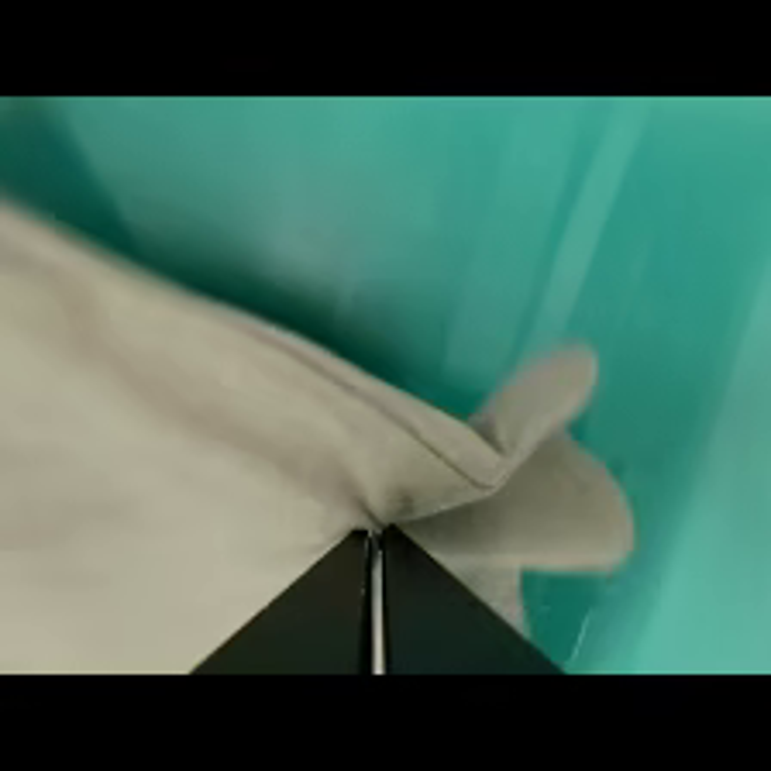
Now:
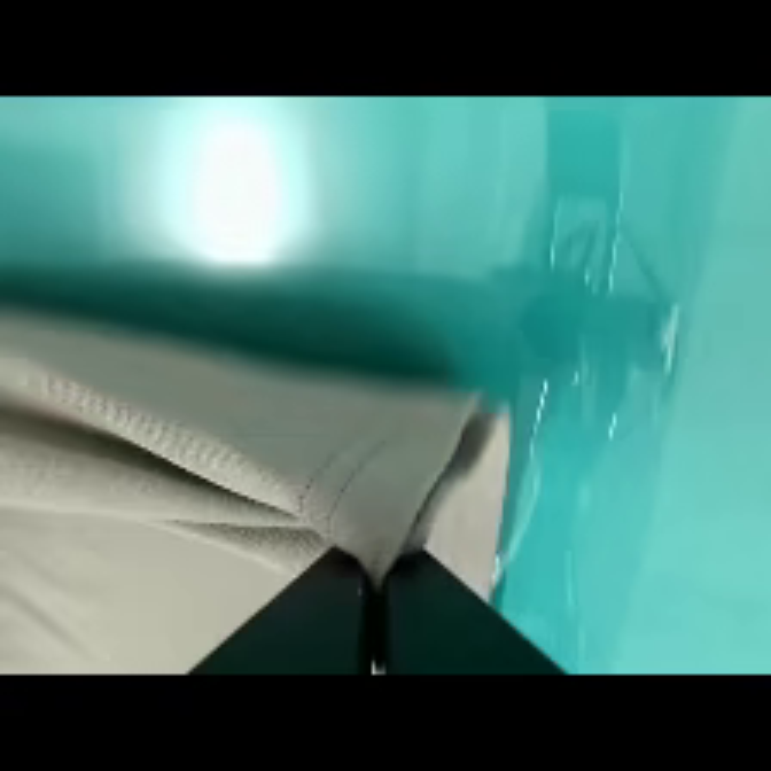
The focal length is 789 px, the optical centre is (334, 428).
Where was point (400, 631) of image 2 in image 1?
on the gripper
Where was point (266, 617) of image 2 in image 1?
on the gripper
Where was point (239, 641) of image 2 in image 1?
on the gripper
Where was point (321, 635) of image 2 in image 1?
on the gripper
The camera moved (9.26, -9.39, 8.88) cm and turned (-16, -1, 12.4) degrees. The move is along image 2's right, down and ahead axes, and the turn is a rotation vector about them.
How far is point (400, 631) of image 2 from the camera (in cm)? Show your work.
Same point in image 1: it moves with the camera, so can't triangulate
Depth ≈ 12.1 cm
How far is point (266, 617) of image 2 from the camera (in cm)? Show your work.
Same point in image 1: it moves with the camera, so can't triangulate
Depth ≈ 12.1 cm
